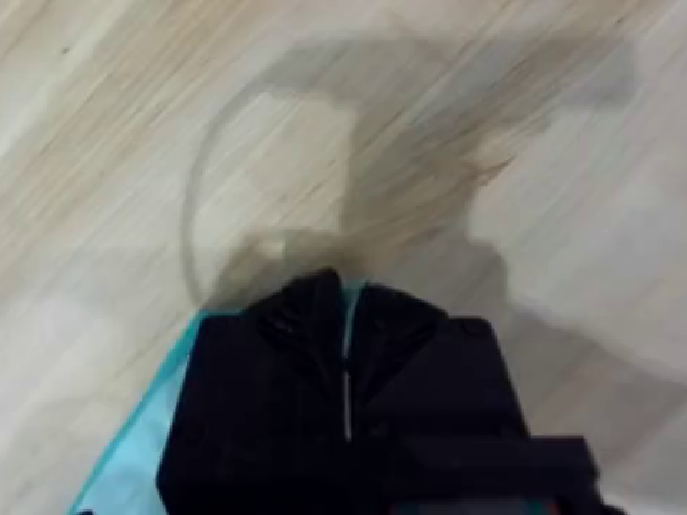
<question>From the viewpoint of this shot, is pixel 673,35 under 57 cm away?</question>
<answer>Yes.</answer>
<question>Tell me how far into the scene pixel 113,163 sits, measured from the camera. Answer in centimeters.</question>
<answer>26.0 cm.</answer>
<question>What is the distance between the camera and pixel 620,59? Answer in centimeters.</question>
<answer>23.9 cm.</answer>
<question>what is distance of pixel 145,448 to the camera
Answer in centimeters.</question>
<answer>27.1 cm.</answer>
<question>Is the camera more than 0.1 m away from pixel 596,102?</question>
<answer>Yes.</answer>
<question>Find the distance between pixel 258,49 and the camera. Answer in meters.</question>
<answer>0.250 m.</answer>
